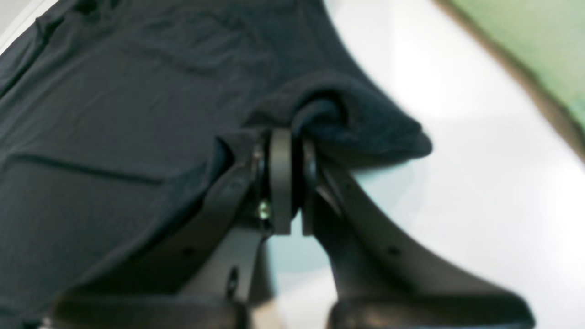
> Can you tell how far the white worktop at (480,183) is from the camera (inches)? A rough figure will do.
6in
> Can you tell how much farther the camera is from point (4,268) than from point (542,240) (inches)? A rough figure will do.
4in
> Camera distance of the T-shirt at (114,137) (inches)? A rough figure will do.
10in
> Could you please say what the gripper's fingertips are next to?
The gripper's fingertips are against a raised fold of the dark cloth.
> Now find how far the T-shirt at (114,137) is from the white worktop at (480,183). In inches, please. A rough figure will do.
12in
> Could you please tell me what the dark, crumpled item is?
It is a piece of dark fabric, probably a garment such as a T-shirt.
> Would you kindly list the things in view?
Dark cloth, black gripper, white surface, green item
